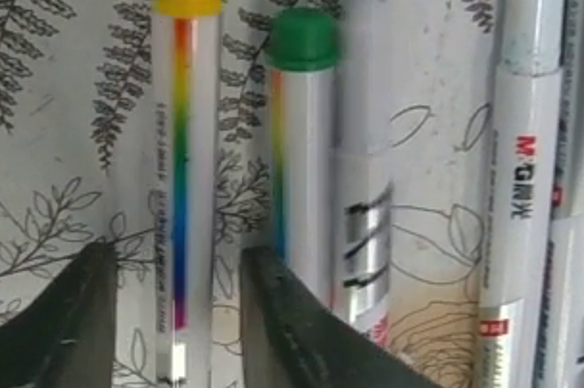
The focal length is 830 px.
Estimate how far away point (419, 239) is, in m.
0.152
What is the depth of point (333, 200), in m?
0.144
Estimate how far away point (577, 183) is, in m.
0.138
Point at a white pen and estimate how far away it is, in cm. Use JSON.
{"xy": [529, 81], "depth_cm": 13.1}
